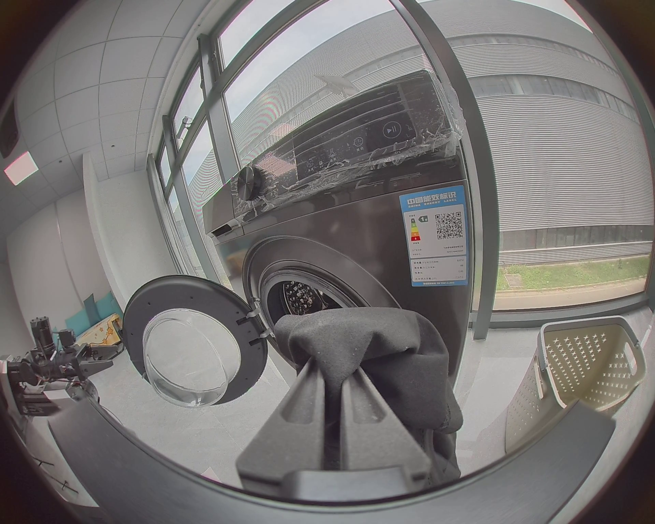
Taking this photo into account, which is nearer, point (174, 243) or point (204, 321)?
point (204, 321)

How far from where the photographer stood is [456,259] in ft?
0.547

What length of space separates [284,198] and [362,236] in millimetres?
127

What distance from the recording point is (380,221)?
0.646 ft

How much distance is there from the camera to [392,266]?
0.695 feet

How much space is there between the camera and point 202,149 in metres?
1.482

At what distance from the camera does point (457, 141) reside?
0.390ft

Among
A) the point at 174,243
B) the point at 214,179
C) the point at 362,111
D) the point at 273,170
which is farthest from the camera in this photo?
the point at 174,243

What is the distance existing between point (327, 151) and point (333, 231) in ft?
0.335

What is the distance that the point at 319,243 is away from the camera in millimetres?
259

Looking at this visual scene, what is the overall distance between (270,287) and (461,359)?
1.274ft

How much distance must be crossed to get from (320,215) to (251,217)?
15.5 cm

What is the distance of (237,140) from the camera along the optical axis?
115.9cm

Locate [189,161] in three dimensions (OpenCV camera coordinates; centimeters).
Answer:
(-179.0, -129.6, 174.4)

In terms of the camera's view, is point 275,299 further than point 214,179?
No

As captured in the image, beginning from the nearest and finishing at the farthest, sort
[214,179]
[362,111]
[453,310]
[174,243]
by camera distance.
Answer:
[362,111]
[453,310]
[214,179]
[174,243]

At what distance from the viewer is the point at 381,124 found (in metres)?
0.148

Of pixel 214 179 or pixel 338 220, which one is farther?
pixel 214 179

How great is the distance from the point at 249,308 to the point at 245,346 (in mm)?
116

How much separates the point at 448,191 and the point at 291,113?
111.0 centimetres

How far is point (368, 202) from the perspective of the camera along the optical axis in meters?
0.194

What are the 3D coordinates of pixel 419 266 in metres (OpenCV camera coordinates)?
(0.107, 0.006, 0.193)

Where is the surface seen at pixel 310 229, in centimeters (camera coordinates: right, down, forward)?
(-2.6, -4.7, 25.6)
